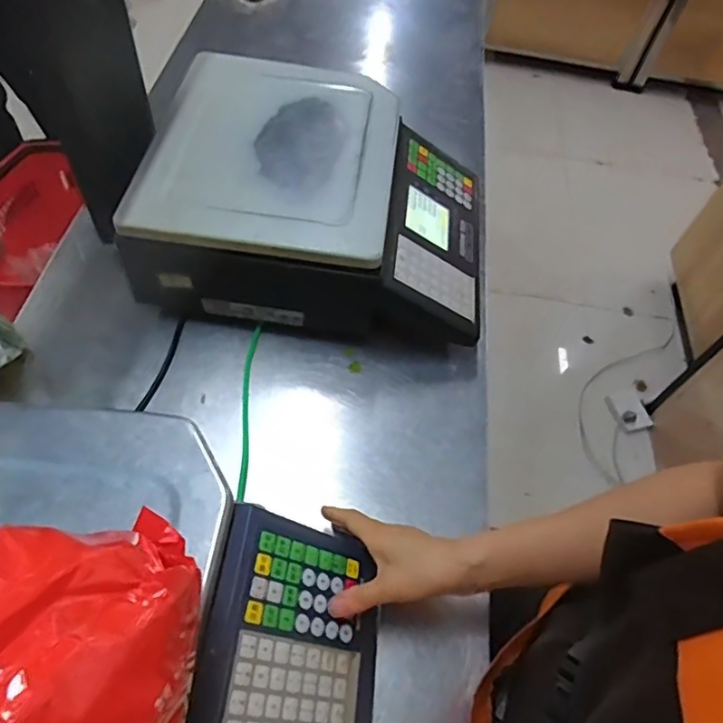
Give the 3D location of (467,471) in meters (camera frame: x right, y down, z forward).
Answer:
(0.121, 0.126, 0.640)

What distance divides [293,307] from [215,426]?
169 millimetres

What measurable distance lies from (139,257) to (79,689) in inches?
19.51

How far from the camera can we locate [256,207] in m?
0.630

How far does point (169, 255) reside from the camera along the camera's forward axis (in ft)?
2.051

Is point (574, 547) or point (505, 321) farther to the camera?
point (505, 321)

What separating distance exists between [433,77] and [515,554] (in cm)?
101.5

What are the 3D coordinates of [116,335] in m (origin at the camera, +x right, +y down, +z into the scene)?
(-0.315, -0.033, 0.717)

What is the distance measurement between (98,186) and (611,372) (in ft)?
4.954

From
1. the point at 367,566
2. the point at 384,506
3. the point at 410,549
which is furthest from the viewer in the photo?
the point at 384,506

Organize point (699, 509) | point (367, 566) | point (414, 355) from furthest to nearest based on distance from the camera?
point (414, 355)
point (367, 566)
point (699, 509)

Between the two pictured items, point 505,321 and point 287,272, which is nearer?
point 287,272

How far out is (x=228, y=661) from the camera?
1.347 feet

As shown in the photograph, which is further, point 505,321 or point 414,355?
point 505,321

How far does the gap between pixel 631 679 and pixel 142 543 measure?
27.3cm

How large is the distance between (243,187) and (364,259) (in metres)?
0.170

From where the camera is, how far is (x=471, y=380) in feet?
2.393

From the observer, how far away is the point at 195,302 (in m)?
0.695

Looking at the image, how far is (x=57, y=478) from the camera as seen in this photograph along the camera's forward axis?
45.6 cm

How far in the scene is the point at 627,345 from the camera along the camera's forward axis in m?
1.997

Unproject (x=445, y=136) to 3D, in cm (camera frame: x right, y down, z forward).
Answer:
(15.9, -42.8, 106.1)

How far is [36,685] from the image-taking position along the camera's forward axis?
8.86 inches

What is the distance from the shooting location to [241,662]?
1.363ft
